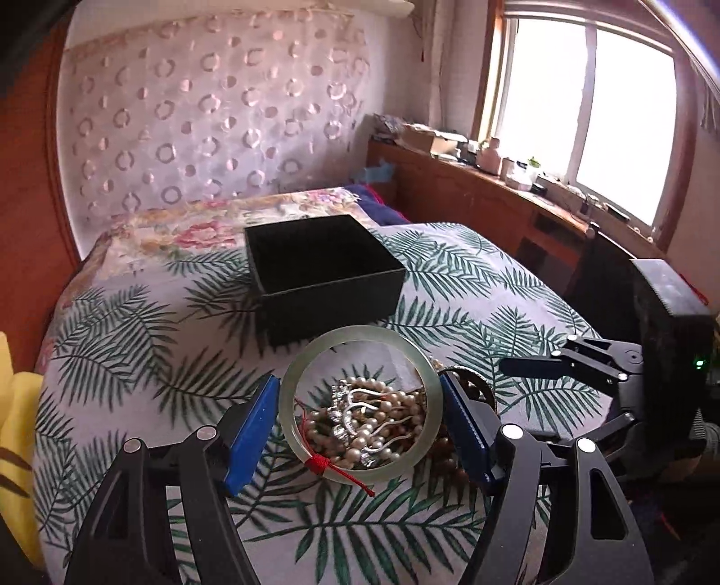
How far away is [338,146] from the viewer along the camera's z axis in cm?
192.8

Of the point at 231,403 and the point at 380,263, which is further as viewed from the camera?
the point at 380,263

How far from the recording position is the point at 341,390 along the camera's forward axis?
0.605 feet

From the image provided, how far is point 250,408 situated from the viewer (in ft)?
0.291

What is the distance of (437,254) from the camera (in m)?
0.392

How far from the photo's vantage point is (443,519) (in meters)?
0.133

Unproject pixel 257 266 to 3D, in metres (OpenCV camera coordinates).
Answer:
(-0.113, -0.044, 0.290)

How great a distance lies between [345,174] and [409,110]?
819mm

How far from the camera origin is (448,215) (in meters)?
1.580

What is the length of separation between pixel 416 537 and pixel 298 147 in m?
2.208

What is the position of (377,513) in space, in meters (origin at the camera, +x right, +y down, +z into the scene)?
(0.011, 0.128, 0.136)

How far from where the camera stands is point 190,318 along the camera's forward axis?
0.788 ft

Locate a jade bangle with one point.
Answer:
[358, 403]

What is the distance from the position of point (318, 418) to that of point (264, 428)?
9.5 centimetres

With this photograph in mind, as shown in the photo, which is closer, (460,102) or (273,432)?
(273,432)

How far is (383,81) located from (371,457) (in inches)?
98.58

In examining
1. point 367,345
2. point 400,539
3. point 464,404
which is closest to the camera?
point 464,404

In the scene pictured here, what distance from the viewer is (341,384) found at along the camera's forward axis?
18.8cm
